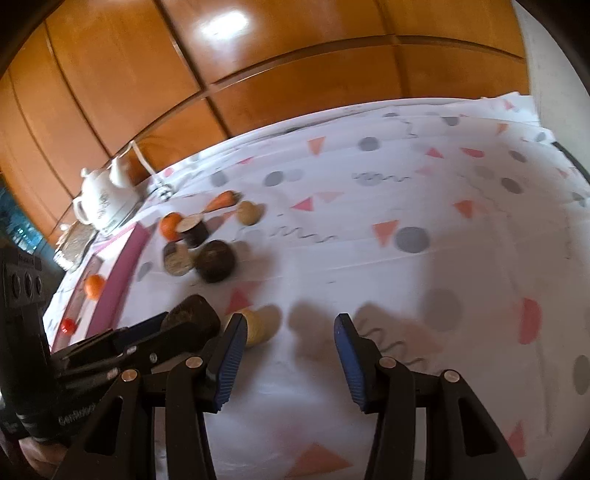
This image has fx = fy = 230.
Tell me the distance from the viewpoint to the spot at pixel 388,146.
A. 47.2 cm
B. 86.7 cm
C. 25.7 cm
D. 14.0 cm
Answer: C
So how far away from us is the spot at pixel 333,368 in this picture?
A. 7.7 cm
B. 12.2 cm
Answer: B
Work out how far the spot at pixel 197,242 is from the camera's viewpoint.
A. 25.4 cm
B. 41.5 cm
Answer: A
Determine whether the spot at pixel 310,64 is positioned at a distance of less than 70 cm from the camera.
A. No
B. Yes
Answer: B
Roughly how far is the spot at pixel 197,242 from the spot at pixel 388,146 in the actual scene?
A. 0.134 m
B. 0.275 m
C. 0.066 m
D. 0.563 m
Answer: B
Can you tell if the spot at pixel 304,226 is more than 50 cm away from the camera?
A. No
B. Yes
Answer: A
